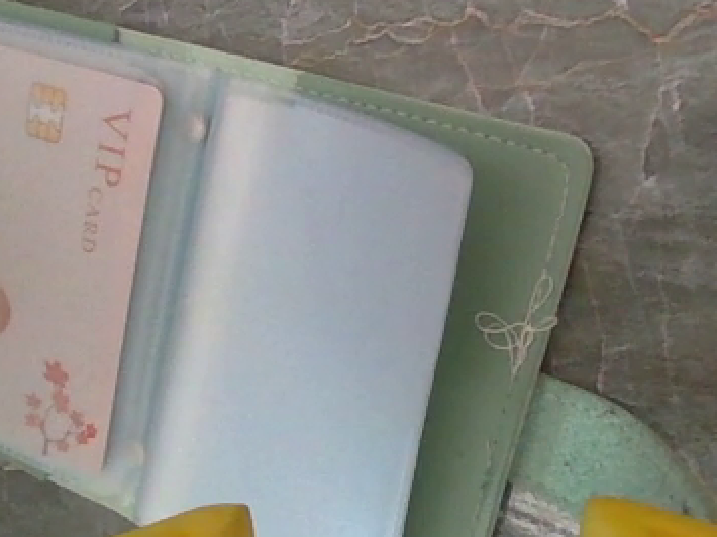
Which direction, left or right, should a viewer glance to move from the wallet at column 514, row 235 over to the pale pink card at column 29, row 265 in this picture?
[A] left
[B] right
Answer:
[A] left
To set a cup at the far left of the pair in the image, next to which object should it go, the wallet at column 514, row 235 or the pale pink card at column 29, row 265?
[A] the pale pink card
[B] the wallet
Answer:
[A] the pale pink card
